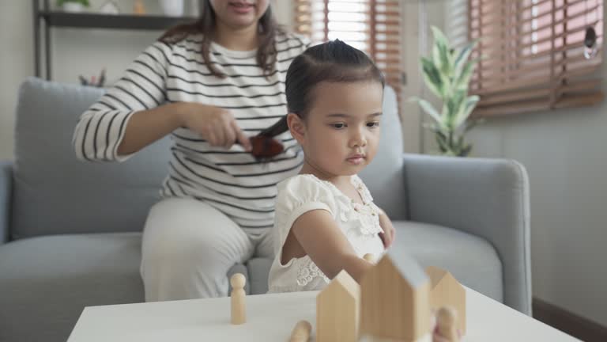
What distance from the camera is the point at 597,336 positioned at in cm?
184

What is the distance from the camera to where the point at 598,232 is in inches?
72.8

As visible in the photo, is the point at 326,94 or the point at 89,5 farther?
the point at 89,5

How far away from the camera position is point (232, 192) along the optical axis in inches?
50.0

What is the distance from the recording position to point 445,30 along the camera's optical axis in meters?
2.98

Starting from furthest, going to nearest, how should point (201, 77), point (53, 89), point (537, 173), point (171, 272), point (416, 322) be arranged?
point (537, 173) > point (53, 89) > point (201, 77) > point (171, 272) > point (416, 322)

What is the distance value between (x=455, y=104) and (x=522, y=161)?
39cm

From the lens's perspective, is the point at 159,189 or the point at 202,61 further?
the point at 159,189

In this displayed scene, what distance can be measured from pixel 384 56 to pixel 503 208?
1.68m

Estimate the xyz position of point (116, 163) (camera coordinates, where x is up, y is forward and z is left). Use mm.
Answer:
(25, 1712, 620)

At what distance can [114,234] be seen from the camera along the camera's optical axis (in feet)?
5.28

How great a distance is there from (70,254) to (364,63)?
0.94 meters

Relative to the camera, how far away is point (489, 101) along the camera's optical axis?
98.0 inches

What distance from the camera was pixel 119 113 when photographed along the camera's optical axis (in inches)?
46.9

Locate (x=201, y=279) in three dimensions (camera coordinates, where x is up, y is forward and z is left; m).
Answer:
(-0.23, 1.09, 0.22)

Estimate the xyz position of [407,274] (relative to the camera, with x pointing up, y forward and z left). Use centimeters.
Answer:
(-8, 38, -8)

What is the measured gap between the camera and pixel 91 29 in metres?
2.69

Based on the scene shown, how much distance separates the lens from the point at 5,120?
8.43ft

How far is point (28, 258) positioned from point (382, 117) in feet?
4.28

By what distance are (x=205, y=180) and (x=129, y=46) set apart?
5.67 feet

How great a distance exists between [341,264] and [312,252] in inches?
3.0

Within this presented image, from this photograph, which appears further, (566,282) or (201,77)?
(566,282)

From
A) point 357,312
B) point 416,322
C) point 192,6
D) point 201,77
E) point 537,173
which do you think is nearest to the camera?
point 416,322
